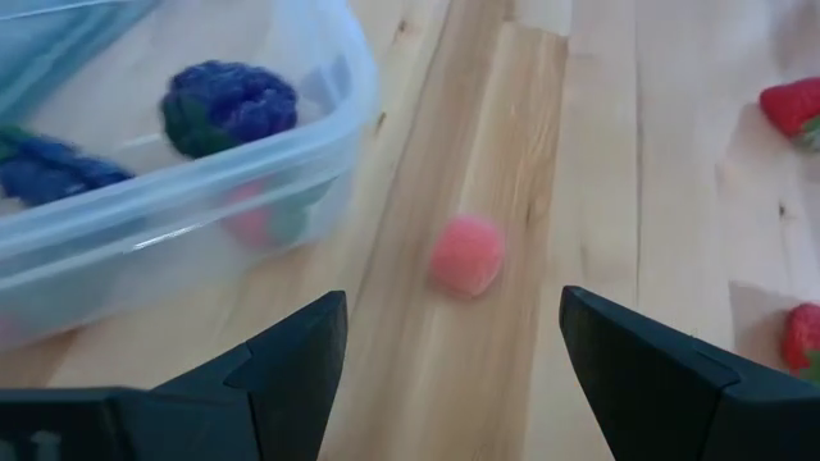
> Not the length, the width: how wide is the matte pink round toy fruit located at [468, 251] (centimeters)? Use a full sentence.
The width across the matte pink round toy fruit located at [468, 251] works out to 2.8 cm.
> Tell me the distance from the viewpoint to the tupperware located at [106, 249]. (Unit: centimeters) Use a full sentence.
Looking through the camera, the tupperware located at [106, 249] is about 11.0 cm away.
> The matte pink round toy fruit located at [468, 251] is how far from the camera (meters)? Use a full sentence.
The range from the camera to the matte pink round toy fruit located at [468, 251] is 0.167 m.
